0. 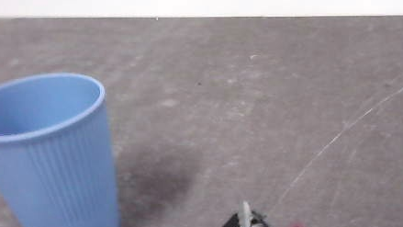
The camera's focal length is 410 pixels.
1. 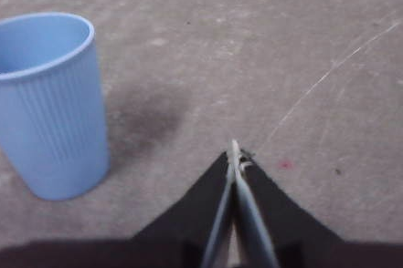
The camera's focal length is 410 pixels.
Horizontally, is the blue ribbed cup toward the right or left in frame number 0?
left
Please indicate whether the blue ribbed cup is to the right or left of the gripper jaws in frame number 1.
left
